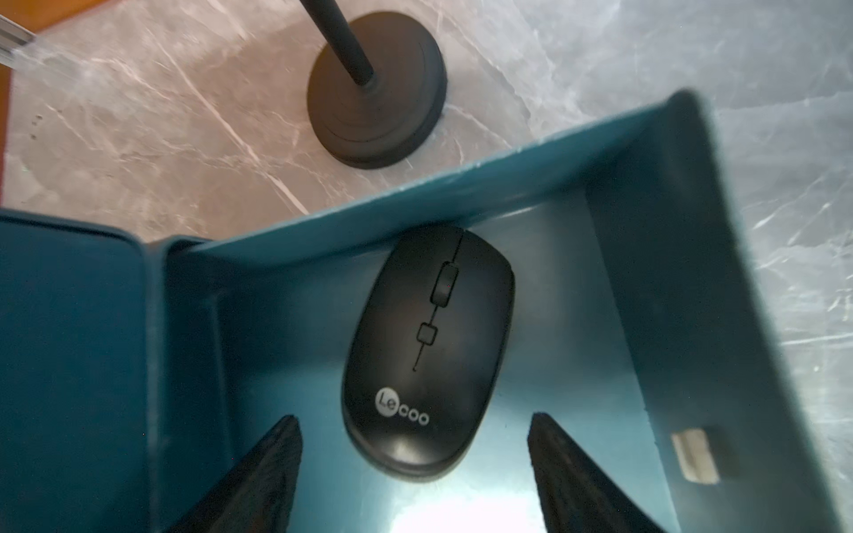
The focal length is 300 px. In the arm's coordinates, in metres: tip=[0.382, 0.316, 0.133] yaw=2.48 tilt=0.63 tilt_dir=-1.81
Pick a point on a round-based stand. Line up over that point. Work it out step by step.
Round-based stand: pixel (374, 121)
Where the gripper would land: (430, 414)
Error right in the image: about -0.064 m
Error up in the image: about 0.160 m
Image right, in the arm's axes = (cos(yaw), sin(yaw)) = (cos(2.48), sin(2.48)) = (-0.789, 0.614)
Image up, in the arm's axes = (-sin(yaw), cos(yaw)) = (-0.614, -0.789)
Move = error right * image right + error up * image up = -0.064 * (-0.789, 0.614) + 0.160 * (-0.614, -0.789) = (-0.048, -0.166) m
Goal = tip + move = (0.382, 0.316) + (-0.048, -0.166) = (0.334, 0.150) m
Distance to move = sqrt((-0.048)^2 + (-0.166)^2) = 0.173 m
Lined up already (within 0.02 m)? 0.173 >= 0.02, so no
